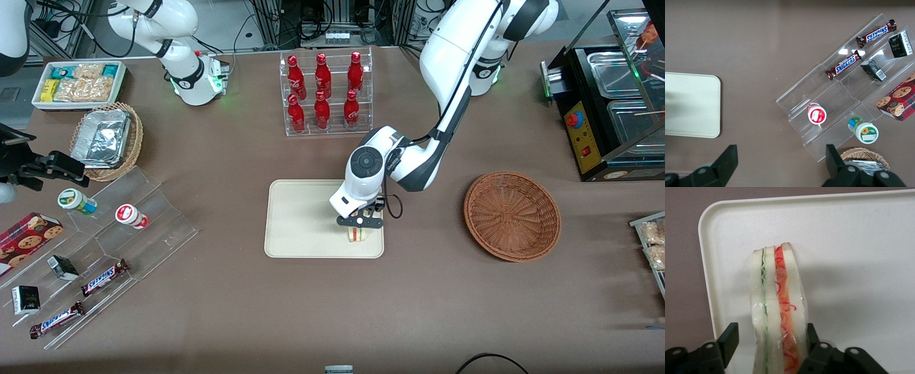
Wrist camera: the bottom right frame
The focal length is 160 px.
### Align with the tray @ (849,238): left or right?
right

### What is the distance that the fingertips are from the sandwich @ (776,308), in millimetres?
34

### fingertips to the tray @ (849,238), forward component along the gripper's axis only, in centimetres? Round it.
5

